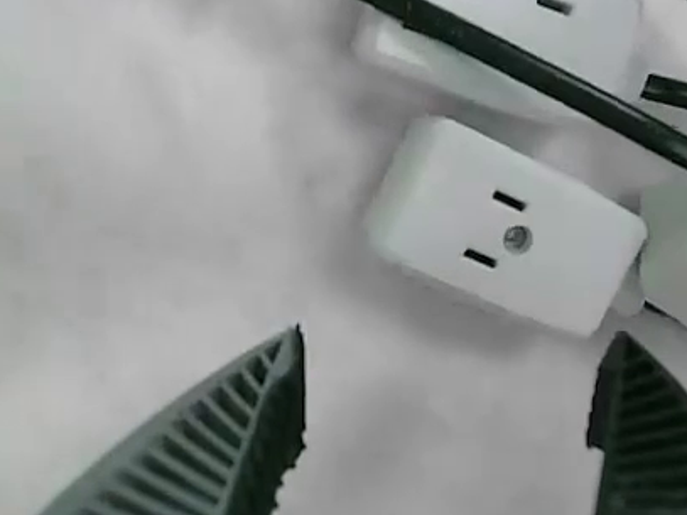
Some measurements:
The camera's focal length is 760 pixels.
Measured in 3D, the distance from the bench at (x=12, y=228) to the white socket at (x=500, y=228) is 3.9 inches.
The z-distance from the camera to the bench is 6.2 inches.
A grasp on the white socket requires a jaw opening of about 1.1 inches.
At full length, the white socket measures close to 2.0 inches.
